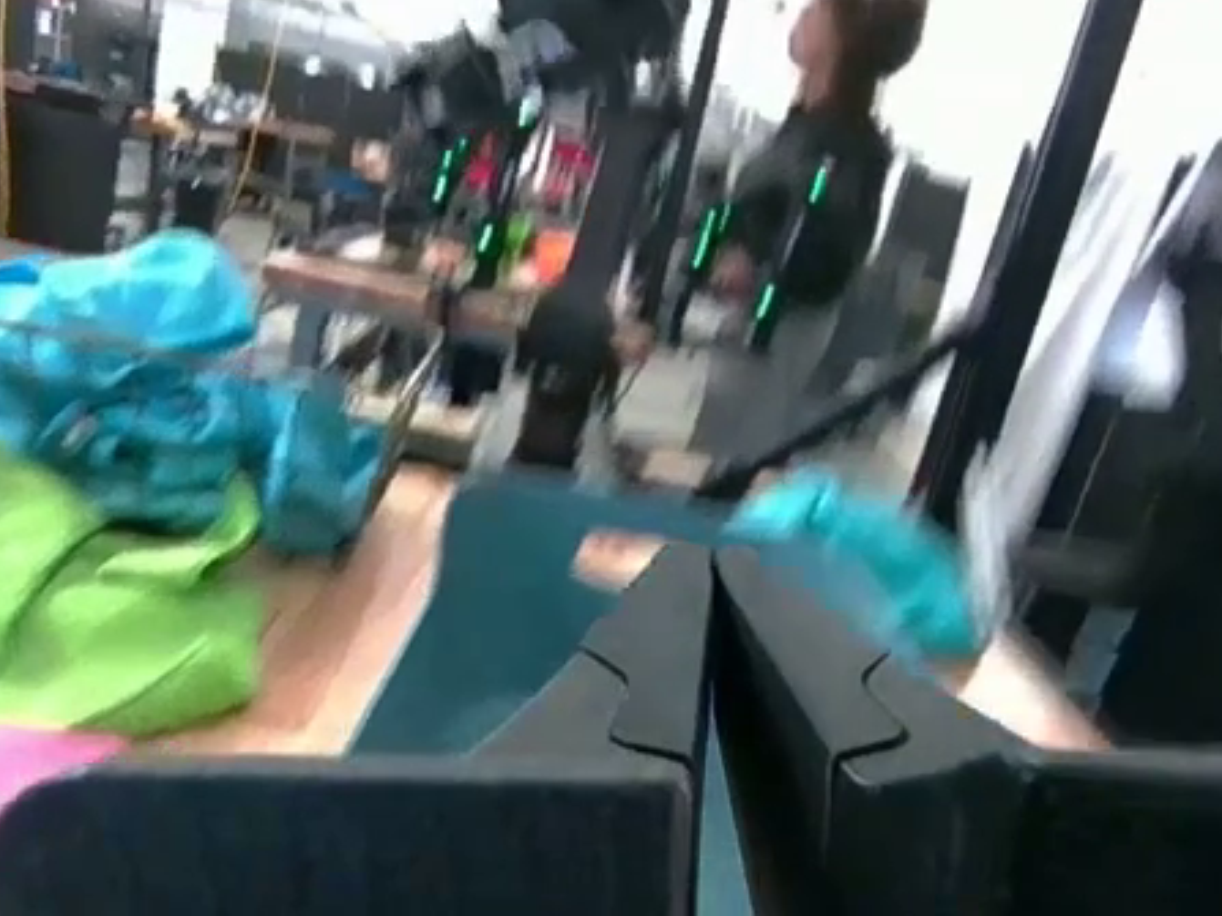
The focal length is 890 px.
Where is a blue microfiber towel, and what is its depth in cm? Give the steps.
Location: (936, 611)
Edges: (774, 486), (985, 643)
Span in the image = √((985 − 774)² + (643 − 486)²) = 263 px
Real span ≈ 18.6 cm
Depth = focal length × real span / span in the image = 890 × 18.6 / 263 = 62.9 cm
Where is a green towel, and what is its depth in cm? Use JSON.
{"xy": [66, 624], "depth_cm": 41.0}
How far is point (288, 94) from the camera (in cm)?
529.6
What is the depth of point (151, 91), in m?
5.152
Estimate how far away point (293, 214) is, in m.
5.435
